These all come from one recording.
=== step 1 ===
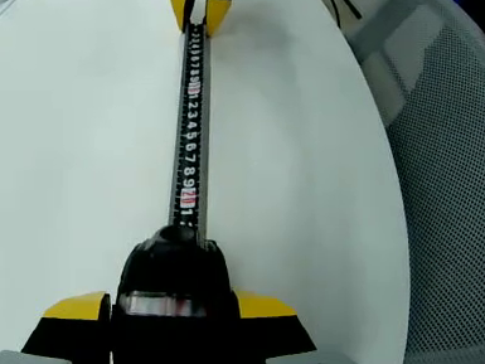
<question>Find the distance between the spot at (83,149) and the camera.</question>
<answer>18.5 cm</answer>
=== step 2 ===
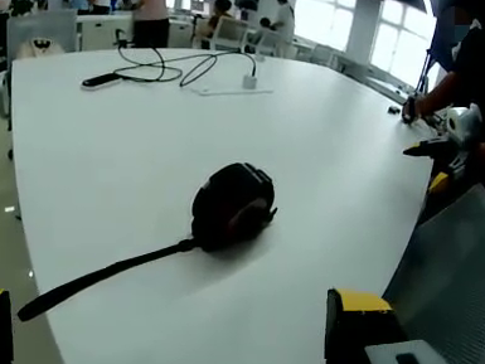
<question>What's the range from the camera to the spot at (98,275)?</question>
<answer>21.6 cm</answer>
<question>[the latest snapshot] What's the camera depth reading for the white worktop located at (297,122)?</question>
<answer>67.1 cm</answer>
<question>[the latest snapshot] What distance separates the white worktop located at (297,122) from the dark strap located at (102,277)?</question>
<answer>58.6 cm</answer>
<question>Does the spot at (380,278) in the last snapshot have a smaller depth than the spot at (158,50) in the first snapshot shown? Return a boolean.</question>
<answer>false</answer>
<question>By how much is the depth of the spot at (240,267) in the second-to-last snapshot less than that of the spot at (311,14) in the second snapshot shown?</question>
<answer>473.6 cm</answer>
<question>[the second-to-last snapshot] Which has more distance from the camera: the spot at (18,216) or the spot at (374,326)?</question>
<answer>the spot at (374,326)</answer>
